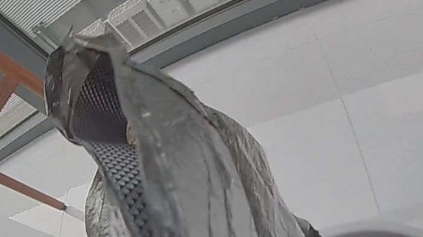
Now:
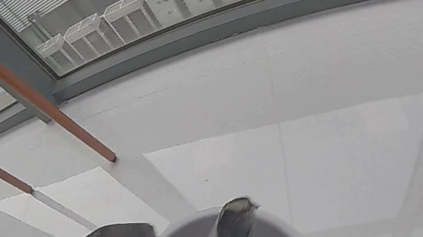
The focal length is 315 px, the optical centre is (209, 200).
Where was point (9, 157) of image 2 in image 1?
[33, 173]
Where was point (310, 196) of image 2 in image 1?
[401, 193]
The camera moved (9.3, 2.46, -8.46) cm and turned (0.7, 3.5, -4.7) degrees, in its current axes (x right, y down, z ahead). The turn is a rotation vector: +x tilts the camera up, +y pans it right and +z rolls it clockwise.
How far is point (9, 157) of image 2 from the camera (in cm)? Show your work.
Same point in image 1: (33, 173)
Lens distortion: too large to triangulate
Estimated depth ≈ 106.5 cm
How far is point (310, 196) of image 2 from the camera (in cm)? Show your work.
Same point in image 1: (401, 193)
Lens distortion: too large to triangulate
Estimated depth ≈ 55.3 cm
